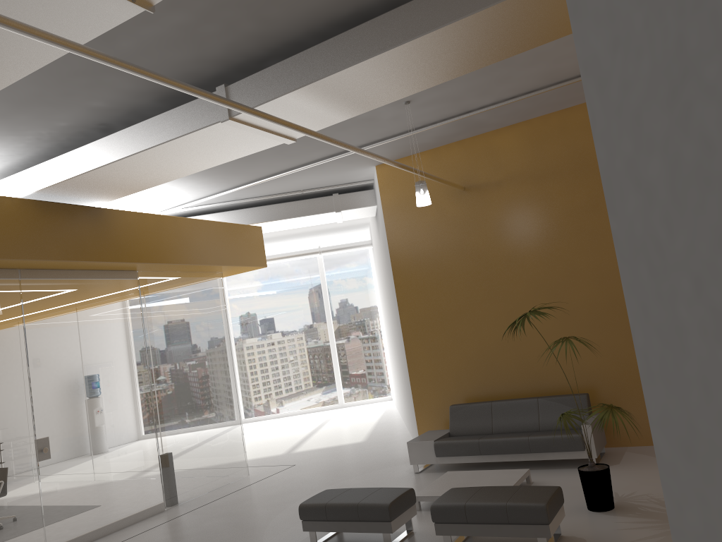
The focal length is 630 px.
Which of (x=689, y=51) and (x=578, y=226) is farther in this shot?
(x=578, y=226)

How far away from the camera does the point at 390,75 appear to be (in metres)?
5.29

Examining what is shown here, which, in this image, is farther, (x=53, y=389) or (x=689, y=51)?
(x=53, y=389)

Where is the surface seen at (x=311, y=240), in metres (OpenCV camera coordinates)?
(-1.28, -0.79, 16.04)

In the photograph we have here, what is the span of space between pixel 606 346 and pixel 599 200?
1.90 metres

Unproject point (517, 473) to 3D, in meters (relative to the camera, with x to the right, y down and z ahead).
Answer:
(1.74, 2.25, 6.95)

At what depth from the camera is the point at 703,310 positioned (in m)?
1.20

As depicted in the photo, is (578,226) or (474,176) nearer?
(578,226)

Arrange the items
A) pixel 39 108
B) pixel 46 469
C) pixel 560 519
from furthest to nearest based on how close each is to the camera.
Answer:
pixel 46 469 > pixel 39 108 > pixel 560 519

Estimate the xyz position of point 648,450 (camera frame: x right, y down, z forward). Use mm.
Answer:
(3513, 2194, 7645)

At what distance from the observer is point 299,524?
6.80 m

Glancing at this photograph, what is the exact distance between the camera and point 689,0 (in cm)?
110

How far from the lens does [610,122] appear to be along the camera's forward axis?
1477 millimetres

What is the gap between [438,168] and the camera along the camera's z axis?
9.30 metres

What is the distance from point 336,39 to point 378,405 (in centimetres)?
1286

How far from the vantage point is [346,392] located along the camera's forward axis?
1743 centimetres

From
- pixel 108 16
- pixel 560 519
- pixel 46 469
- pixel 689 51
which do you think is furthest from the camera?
pixel 46 469

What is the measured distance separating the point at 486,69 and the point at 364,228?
29.4ft

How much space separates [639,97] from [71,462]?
25.4 feet

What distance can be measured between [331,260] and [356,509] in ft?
40.6

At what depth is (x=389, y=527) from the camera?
557 centimetres

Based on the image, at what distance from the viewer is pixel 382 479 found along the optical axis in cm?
828

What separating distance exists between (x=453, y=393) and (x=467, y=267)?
1.85 meters
